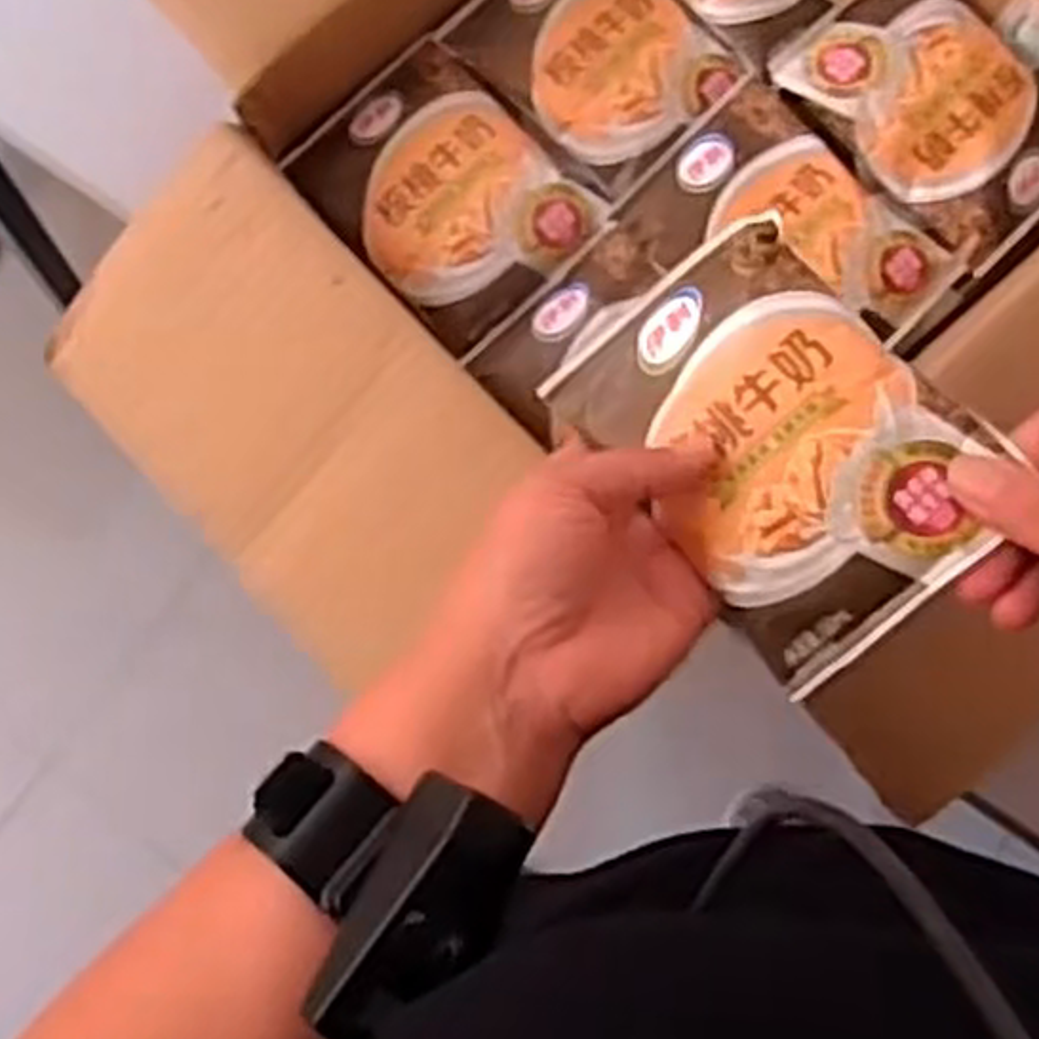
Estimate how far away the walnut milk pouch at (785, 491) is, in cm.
43.6
